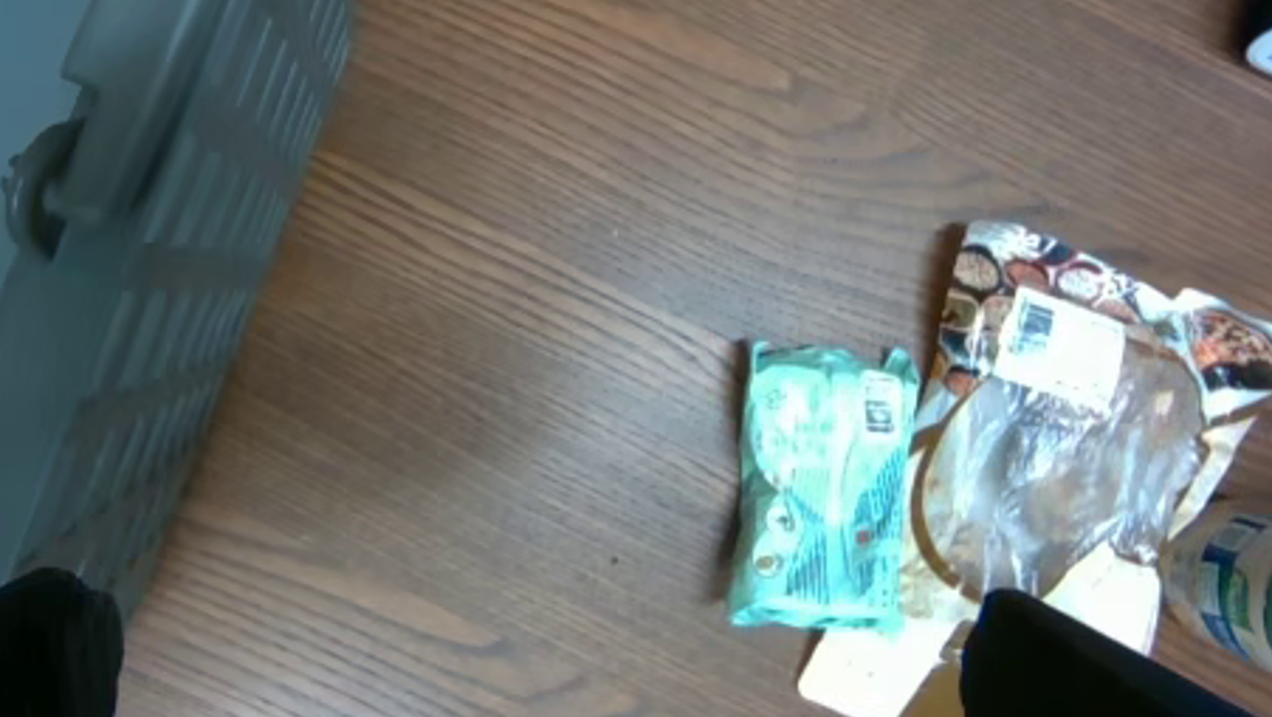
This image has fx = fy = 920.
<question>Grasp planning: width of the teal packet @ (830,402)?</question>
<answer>About 71mm.</answer>
